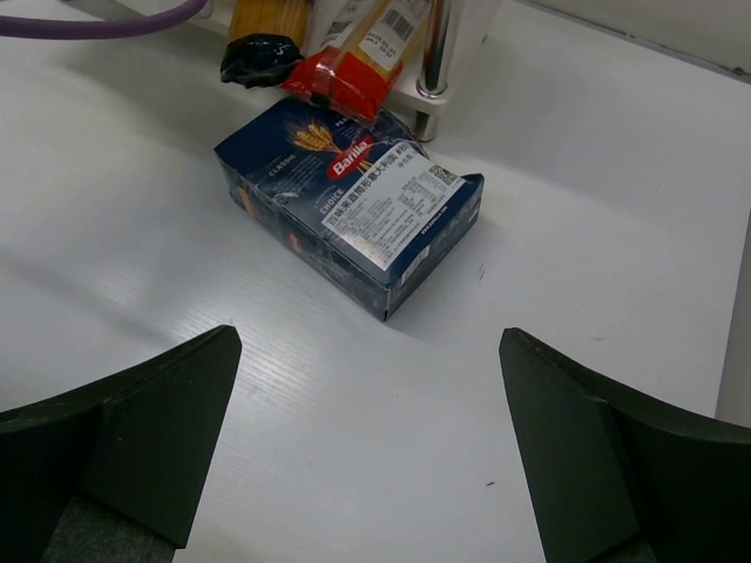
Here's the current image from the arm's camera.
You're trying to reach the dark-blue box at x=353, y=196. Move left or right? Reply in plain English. For alignment with the dark-blue box at x=353, y=196, the direction of travel is left.
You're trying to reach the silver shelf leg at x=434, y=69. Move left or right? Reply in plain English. For alignment with the silver shelf leg at x=434, y=69, the direction of travel is right.
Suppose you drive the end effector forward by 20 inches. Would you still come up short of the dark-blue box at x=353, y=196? no
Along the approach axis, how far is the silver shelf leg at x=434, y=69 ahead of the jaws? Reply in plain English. The axial distance from the jaws to the silver shelf leg at x=434, y=69 is 12 inches.
